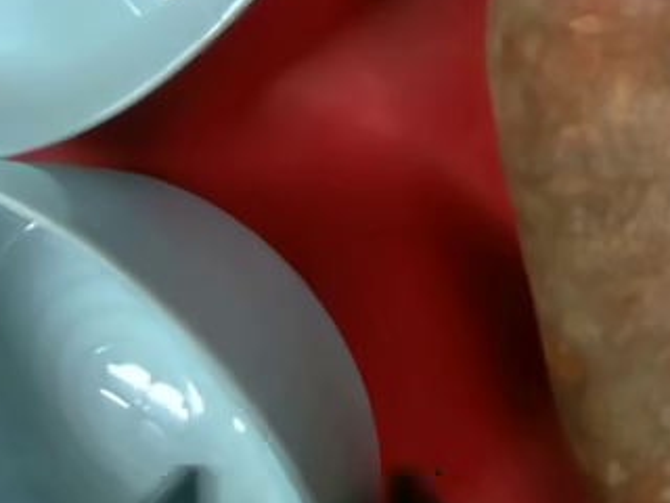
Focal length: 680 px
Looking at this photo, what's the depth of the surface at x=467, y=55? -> 9.9cm
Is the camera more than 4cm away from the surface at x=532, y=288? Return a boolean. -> True
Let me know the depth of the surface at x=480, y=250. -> 10.8cm
